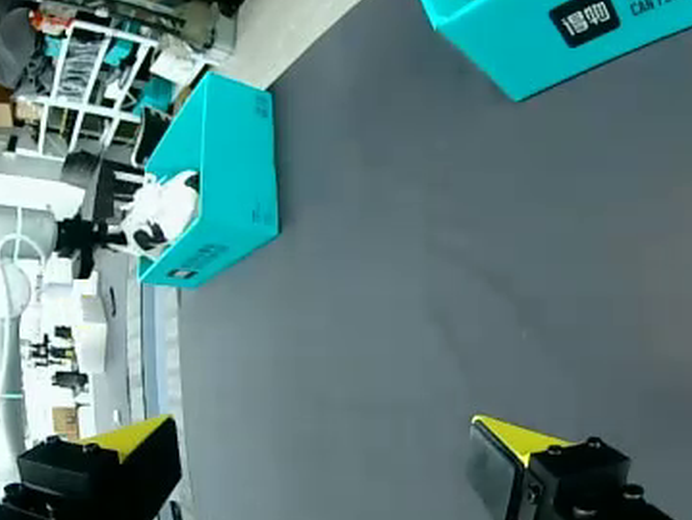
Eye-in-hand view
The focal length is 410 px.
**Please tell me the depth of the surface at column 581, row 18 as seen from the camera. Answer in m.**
Maybe 0.241 m.

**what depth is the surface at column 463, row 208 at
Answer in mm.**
Maybe 400 mm.

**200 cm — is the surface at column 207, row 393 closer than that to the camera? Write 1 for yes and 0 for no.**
1

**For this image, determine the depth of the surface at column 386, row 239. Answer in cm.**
47.5 cm from the camera.

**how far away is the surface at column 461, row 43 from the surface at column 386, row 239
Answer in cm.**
Close to 24.8 cm.

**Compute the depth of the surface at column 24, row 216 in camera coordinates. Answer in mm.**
About 560 mm.

